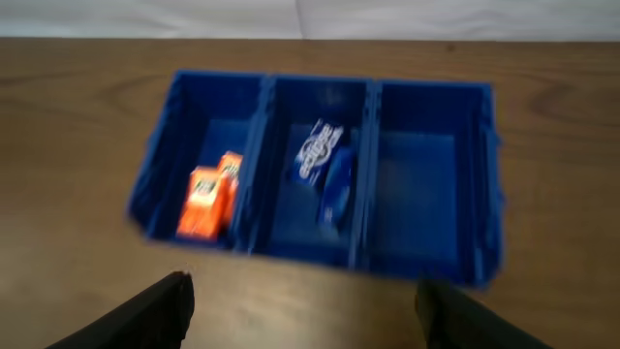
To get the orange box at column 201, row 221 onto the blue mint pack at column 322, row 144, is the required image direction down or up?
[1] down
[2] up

2

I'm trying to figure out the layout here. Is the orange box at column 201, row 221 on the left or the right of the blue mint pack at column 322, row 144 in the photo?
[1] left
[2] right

1

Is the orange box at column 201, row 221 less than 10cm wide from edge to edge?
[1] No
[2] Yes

2

